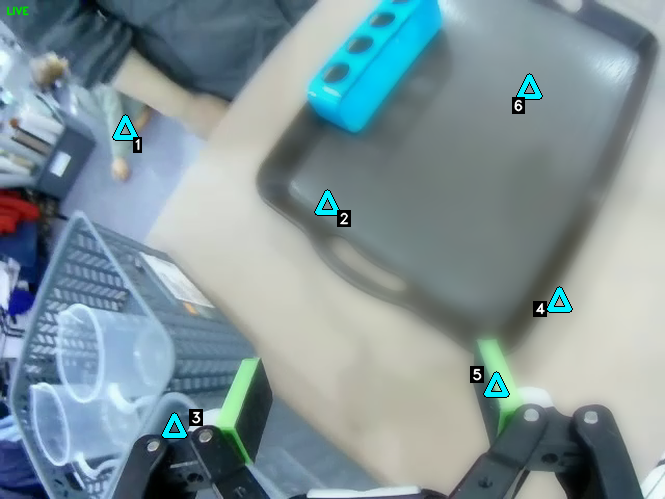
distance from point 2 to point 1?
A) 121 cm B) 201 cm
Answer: B
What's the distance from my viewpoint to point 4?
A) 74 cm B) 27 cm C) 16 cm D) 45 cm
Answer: B
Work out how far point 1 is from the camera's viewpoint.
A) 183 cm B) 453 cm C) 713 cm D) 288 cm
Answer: A
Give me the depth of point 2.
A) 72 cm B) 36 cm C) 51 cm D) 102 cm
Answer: B
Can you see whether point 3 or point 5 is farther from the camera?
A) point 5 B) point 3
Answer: B
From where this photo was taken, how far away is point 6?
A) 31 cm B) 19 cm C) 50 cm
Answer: A
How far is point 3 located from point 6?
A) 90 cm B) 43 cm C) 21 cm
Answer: B
